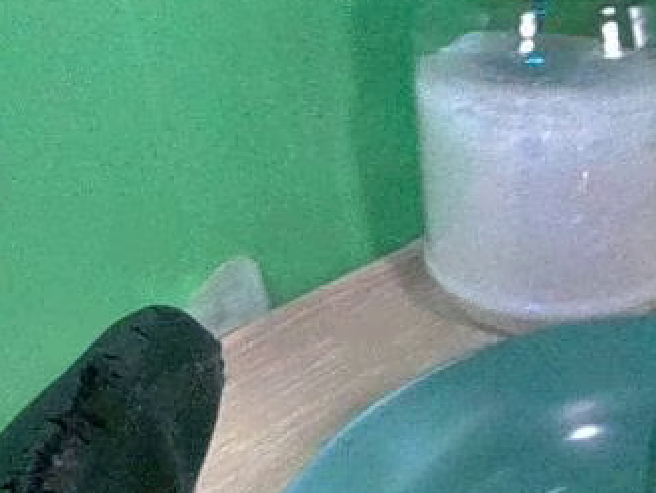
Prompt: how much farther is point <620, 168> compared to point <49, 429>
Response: 19.9 centimeters

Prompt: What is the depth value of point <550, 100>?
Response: 26.5 centimeters

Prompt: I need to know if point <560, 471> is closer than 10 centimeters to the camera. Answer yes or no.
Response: no

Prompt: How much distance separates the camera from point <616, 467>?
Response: 22.4 centimeters

